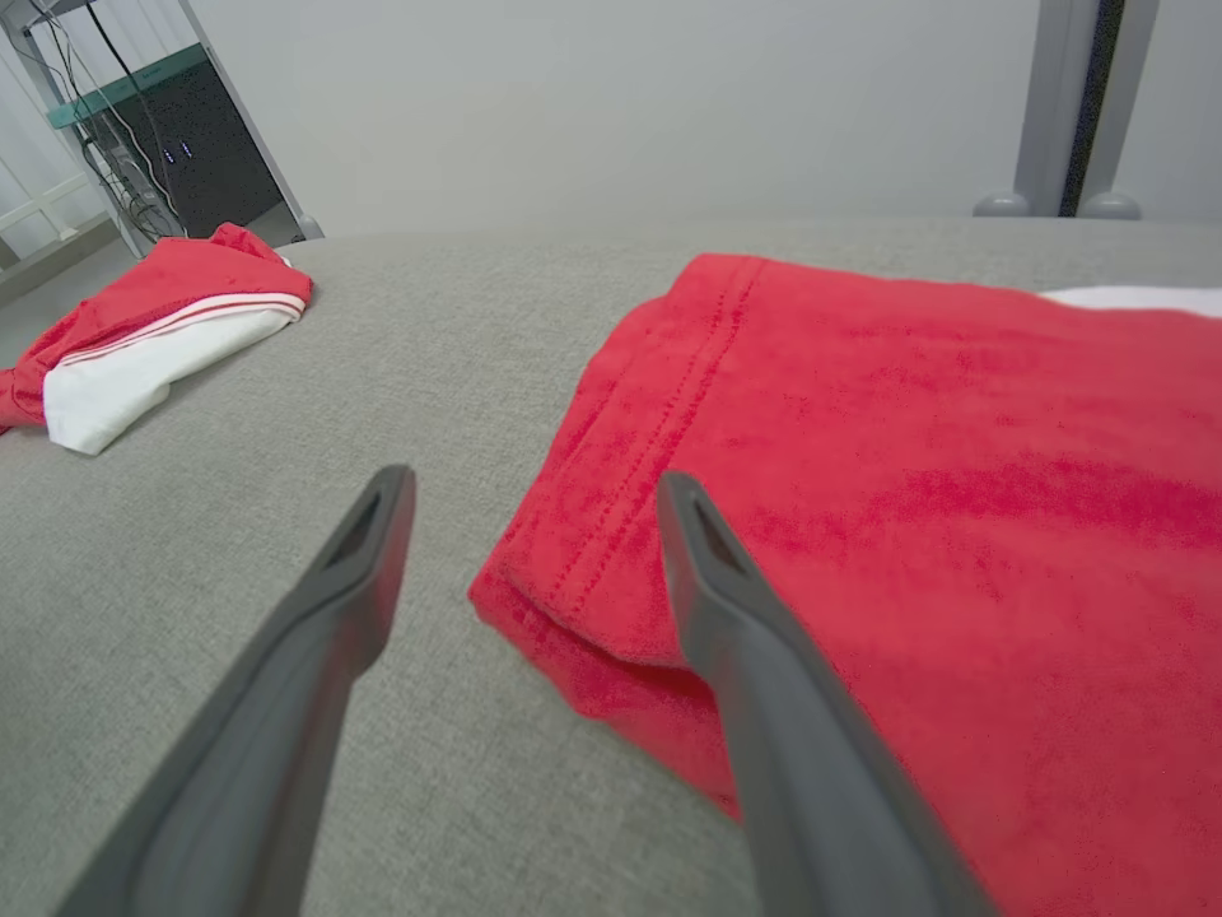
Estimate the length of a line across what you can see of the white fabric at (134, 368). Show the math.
True span: about 13.1 cm
Opposite edges: (47, 428), (244, 294)
Span in pixels = sqrt((244 - 47)^2 + (428 - 294)^2) = 238 px
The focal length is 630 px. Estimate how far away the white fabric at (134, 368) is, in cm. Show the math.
Depth = focal length * true span / span in pixels = 630 * 13.1 / 238 = 34.7 cm
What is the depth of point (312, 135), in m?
0.906
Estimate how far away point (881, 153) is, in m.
0.518
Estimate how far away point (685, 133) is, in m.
0.598
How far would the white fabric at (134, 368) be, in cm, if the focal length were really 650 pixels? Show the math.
Depth = focal length * true span / span in pixels = 650 * 13.1 / 238 = 35.8 cm
